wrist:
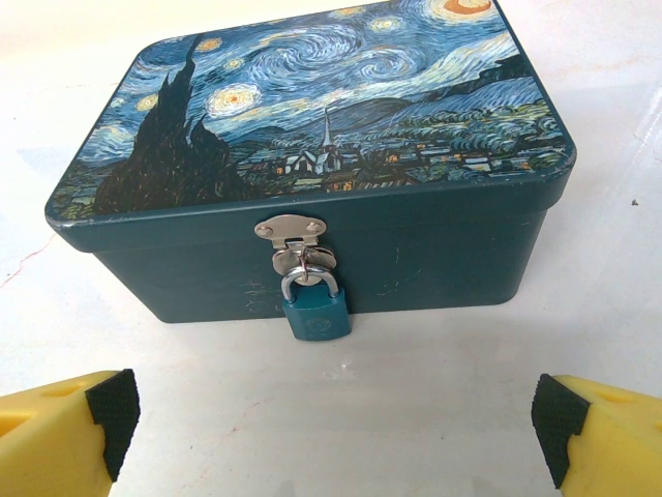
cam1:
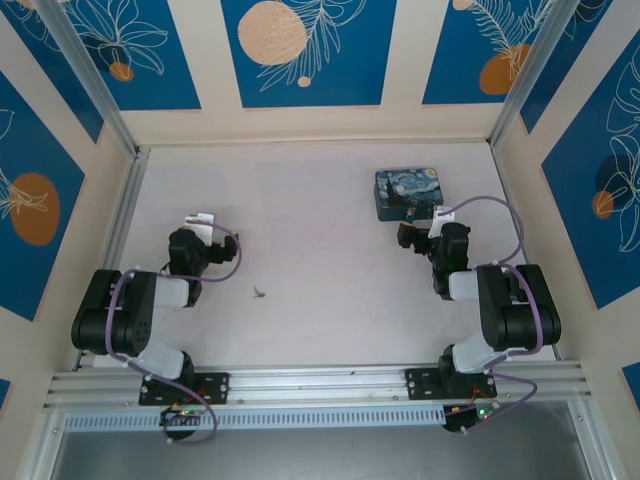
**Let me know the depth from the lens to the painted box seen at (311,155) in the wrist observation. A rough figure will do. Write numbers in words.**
five inches

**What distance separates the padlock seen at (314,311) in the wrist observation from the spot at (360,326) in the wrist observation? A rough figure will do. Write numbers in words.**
one inch

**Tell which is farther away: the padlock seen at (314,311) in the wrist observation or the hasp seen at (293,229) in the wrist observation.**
the padlock

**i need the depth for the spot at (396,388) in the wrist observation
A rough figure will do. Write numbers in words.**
six inches

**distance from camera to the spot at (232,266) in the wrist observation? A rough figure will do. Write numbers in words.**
six inches

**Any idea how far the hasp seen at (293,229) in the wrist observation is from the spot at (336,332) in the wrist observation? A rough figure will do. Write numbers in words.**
two inches

